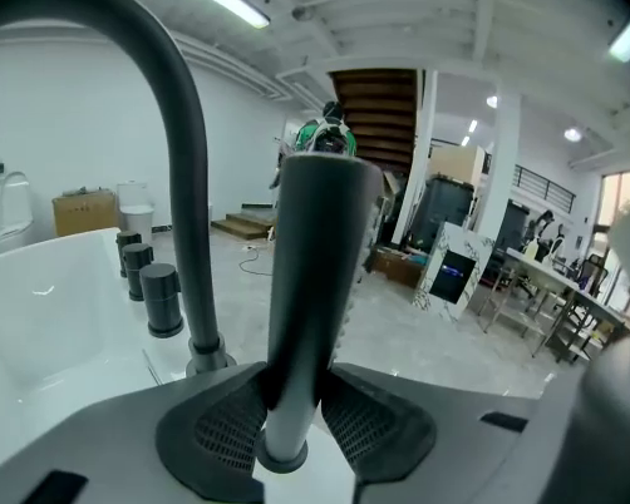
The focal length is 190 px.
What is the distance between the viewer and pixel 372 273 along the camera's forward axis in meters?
2.245

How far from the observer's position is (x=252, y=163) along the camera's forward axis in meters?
3.386

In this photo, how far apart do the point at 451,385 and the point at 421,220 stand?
1864 mm

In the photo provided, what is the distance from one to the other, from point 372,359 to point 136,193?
282.9cm

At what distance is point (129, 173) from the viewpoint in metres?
1.630

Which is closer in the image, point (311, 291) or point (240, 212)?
point (311, 291)

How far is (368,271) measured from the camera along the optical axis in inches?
90.18

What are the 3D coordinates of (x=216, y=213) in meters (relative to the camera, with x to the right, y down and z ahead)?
(-1.695, -0.703, 3.018)

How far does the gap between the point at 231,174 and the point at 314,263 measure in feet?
11.809

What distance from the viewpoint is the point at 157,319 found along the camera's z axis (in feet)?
0.564

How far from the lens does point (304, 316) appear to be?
6.7 centimetres

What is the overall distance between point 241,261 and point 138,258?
169.5 centimetres

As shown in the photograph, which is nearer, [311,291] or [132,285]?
[311,291]

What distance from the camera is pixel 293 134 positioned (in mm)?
4061

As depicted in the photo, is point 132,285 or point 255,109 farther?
point 255,109

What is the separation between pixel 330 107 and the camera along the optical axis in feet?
4.925

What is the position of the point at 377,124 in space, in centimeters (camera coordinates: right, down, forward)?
(113.8, -227.8, 306.5)

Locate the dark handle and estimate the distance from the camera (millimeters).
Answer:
[314,270], 65 millimeters
